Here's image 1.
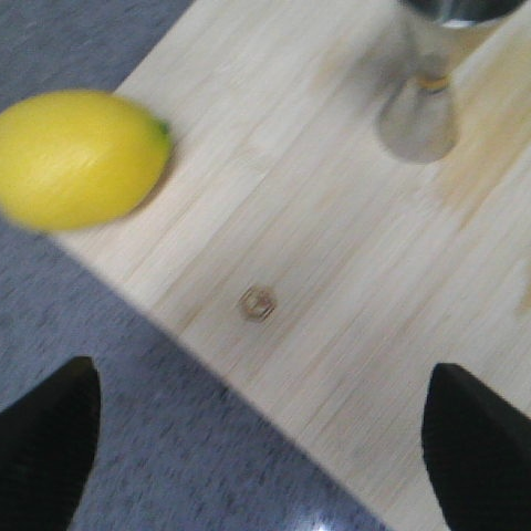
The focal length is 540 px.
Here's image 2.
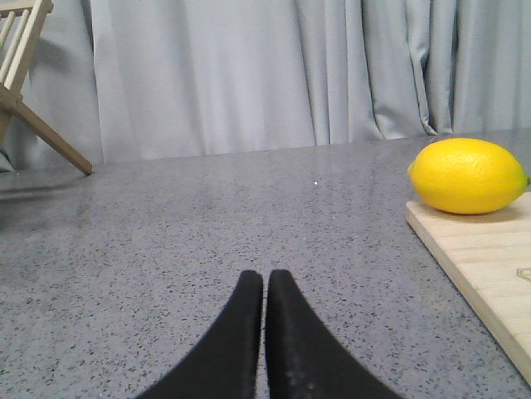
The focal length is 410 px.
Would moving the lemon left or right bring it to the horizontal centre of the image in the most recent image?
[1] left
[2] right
1

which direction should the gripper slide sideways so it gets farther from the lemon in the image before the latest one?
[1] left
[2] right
2

